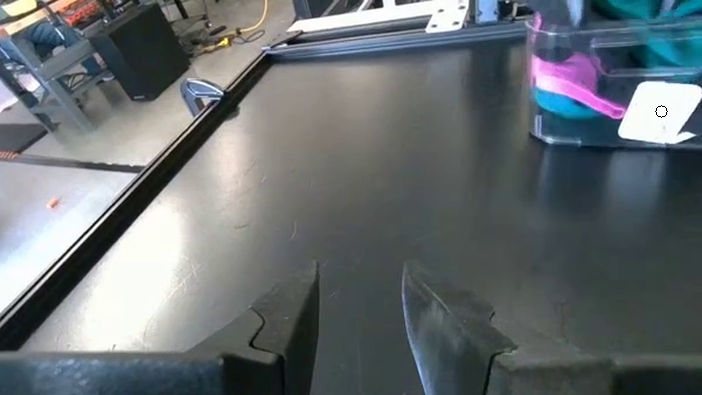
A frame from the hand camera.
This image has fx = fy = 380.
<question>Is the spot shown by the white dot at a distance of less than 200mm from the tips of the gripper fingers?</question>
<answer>nope</answer>
